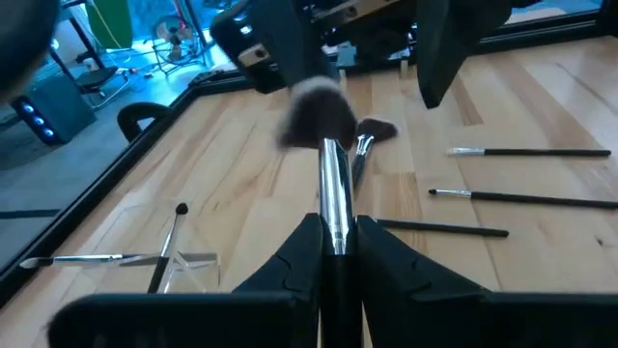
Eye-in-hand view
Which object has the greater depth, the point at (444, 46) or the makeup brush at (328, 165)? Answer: the point at (444, 46)
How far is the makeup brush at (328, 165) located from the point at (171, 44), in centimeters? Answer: about 466.0 centimeters
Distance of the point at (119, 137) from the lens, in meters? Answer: about 2.733 meters
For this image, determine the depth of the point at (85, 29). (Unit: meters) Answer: about 3.898 meters
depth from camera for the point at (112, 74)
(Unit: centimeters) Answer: about 374.7 centimeters
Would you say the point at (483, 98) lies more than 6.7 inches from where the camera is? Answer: yes
